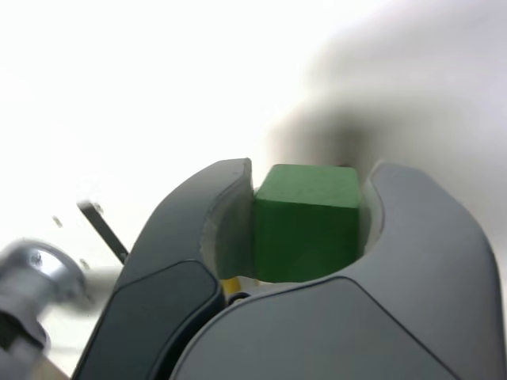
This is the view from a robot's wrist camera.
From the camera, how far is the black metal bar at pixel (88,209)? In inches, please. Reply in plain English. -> Depth: 13.4 inches.
